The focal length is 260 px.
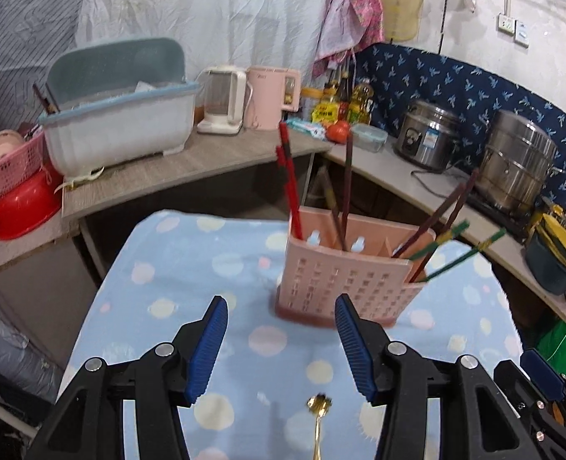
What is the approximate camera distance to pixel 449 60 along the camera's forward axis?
31.46 inches

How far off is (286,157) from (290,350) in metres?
0.23

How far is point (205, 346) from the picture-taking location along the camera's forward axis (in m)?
0.08

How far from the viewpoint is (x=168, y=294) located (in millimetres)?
341

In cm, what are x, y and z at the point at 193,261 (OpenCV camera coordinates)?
(-14.4, 5.1, 39.2)

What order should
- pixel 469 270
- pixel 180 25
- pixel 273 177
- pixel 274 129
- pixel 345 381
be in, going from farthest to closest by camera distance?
pixel 273 177 > pixel 274 129 > pixel 180 25 > pixel 469 270 > pixel 345 381

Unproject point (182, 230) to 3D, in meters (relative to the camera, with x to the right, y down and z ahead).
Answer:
(-0.180, 0.000, 0.434)

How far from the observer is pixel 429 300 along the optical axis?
0.38 meters

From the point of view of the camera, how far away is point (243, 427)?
8.51 inches

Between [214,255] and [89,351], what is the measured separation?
251mm

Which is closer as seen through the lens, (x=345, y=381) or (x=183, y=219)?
(x=345, y=381)

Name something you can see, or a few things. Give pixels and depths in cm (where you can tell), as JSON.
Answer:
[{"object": "pink kettle", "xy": [267, 97], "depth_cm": 79.4}, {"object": "rice cooker", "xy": [430, 137], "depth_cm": 81.2}, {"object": "steel pot", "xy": [517, 166]}, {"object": "dish rack box", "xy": [118, 124], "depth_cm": 44.1}, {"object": "gold spoon", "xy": [315, 440], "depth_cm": 21.1}, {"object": "pink slotted utensil holder", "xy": [345, 279], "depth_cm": 27.4}]

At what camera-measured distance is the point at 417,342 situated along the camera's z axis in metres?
0.32

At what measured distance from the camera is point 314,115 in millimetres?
1010

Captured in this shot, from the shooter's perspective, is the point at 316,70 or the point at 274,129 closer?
the point at 274,129

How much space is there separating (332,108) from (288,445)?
1089mm

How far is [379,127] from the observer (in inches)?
51.38

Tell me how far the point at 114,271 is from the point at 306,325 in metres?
0.32
